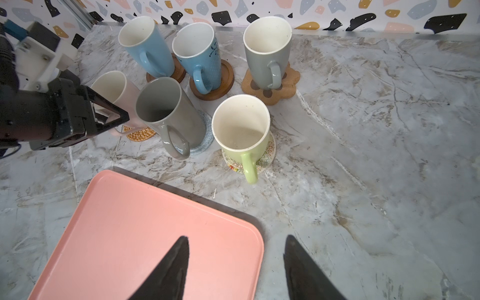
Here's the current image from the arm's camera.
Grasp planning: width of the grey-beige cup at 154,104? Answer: 2.8in.
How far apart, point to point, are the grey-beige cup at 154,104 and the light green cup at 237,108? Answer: 5.9in.
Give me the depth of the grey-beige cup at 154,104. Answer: 11.7in.
